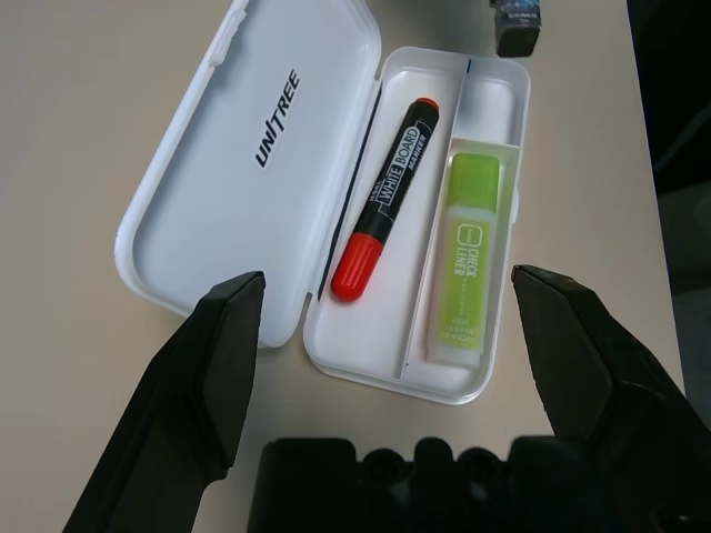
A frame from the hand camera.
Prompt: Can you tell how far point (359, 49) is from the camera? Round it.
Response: Maybe 25 cm.

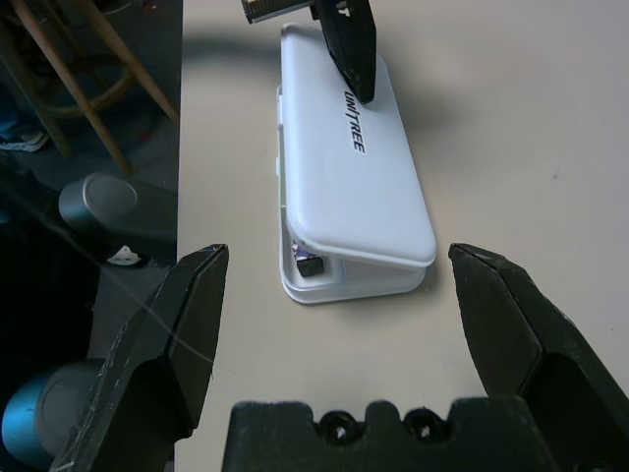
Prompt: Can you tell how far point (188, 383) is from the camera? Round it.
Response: Maybe 9 cm.

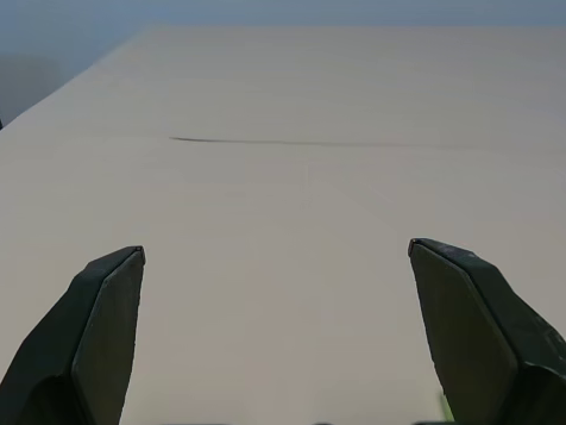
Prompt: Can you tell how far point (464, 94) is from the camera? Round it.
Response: Maybe 57 cm.

